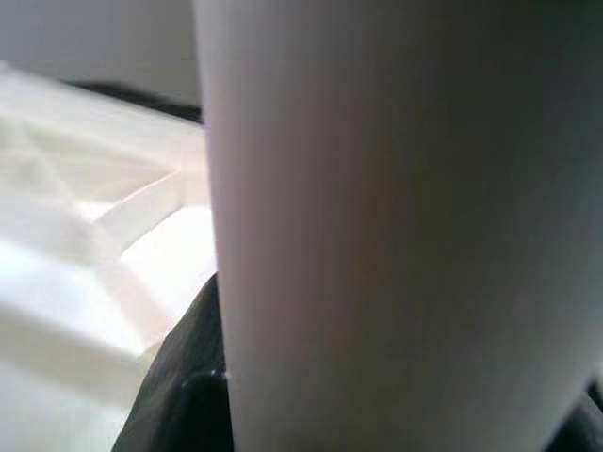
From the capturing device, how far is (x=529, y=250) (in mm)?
55

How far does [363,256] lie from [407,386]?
2.4cm

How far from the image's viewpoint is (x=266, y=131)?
0.055 metres

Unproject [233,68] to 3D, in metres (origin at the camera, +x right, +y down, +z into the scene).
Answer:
(-0.011, -0.024, 0.060)

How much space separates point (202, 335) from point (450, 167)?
50 mm

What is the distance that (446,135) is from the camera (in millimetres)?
50

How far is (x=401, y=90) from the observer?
0.164ft

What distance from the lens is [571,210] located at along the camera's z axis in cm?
5.4

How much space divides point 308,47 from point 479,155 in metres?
0.027

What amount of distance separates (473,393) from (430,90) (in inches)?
1.91

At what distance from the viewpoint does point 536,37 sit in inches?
1.84

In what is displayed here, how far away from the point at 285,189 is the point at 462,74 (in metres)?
0.028

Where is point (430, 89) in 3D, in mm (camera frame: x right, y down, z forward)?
(16, -17, 49)

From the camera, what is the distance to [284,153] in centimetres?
5.5

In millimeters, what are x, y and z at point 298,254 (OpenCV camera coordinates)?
(-1, 5, 59)

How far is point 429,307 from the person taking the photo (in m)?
0.057

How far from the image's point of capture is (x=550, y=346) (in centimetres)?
6.2
